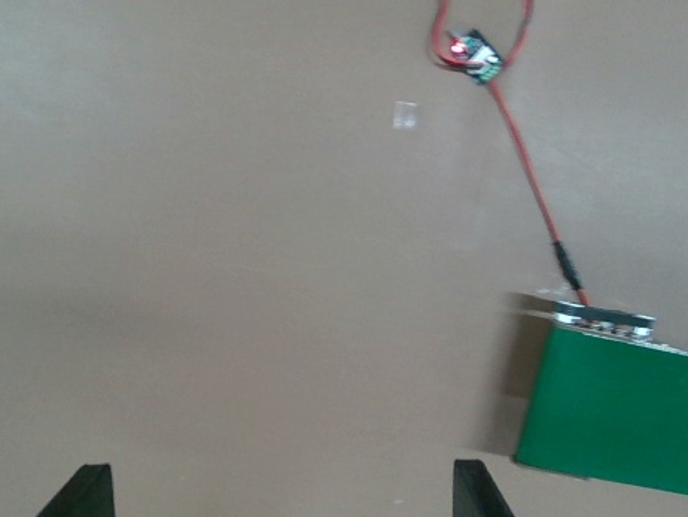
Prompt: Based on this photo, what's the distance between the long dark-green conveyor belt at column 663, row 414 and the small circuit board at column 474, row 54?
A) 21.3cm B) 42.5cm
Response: B

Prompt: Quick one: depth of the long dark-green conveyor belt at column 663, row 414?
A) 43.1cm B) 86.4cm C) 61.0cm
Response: C

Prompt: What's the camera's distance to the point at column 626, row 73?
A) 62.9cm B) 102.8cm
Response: A

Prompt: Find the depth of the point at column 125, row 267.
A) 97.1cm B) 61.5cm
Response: B

